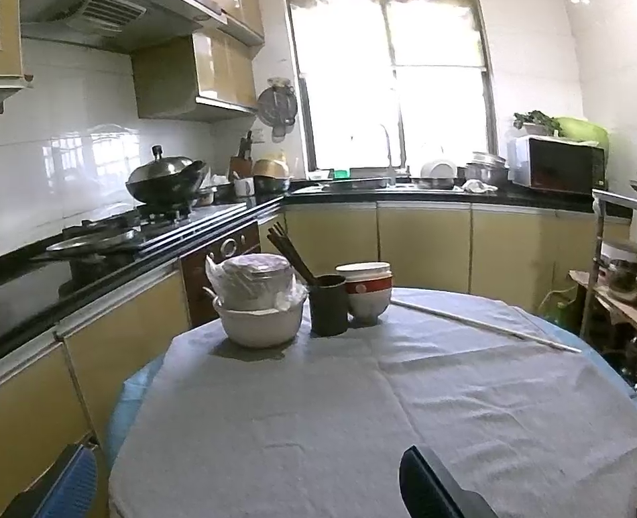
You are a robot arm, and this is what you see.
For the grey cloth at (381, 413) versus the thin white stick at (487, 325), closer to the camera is the grey cloth.
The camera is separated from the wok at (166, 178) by 139 cm.
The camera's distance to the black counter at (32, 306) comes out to 58 cm.
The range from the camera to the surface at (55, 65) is 118 cm.
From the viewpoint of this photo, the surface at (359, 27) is 221 cm away.
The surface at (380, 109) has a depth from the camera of 233 cm.
